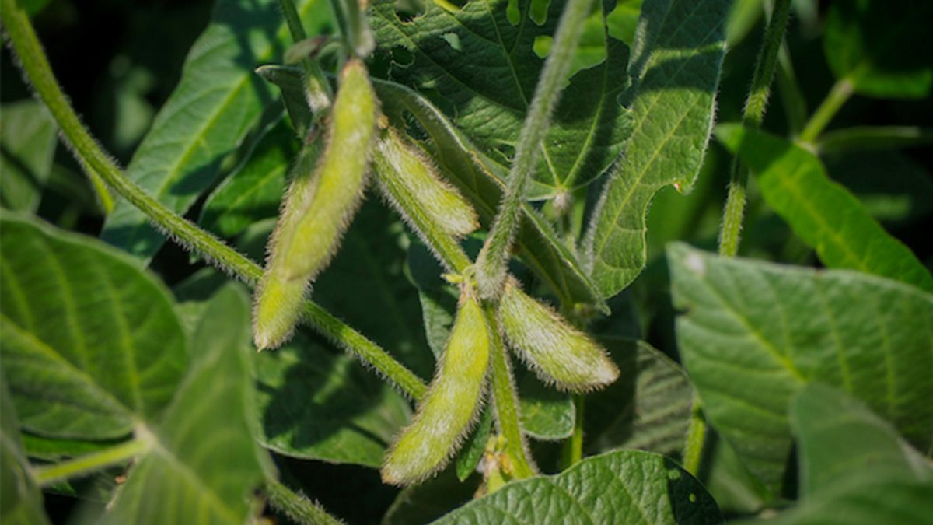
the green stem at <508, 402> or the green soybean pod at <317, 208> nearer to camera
The green soybean pod, I think.
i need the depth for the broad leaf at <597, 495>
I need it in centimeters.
About 32.9 cm from the camera.
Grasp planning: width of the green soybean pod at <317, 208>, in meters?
roughly 0.013 m
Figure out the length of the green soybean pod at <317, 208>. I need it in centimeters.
5.5 cm or so.
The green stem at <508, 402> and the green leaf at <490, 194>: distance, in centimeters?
Estimated: 4.5 cm.
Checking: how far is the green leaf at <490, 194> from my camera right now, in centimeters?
The camera is 34.5 cm from the green leaf at <490, 194>.
